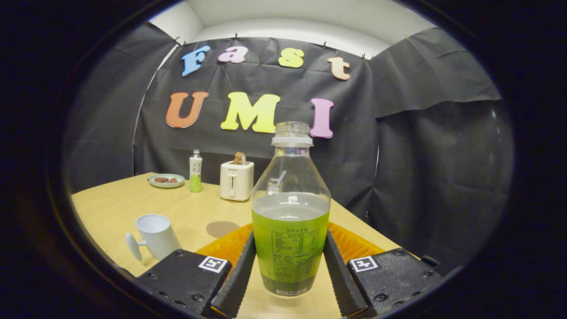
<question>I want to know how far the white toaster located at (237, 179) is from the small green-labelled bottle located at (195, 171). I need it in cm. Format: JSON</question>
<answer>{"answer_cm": 22.3}</answer>
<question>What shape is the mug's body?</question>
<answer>Roughly cylindrical</answer>
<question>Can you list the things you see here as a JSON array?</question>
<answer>["bottle with green lower half", "smaller bottle", "toaster", "mug", "plate", "table", "colourful letters", "black curtain", "gripper fingers"]</answer>
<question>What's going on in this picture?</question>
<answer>A gripper's two black fingers are around a clear and green bottle at a light wooden table, with a mug, a toaster and other items behind it and colourful letters on a black curtain.</answer>
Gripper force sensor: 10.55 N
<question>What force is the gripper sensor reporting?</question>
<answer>The gripper force sensor reads 10.55 N.</answer>
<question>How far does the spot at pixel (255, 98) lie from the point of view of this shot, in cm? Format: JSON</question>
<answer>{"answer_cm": 91.5}</answer>
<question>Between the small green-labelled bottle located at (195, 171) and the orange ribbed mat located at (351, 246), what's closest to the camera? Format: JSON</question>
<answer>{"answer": "orange ribbed mat"}</answer>
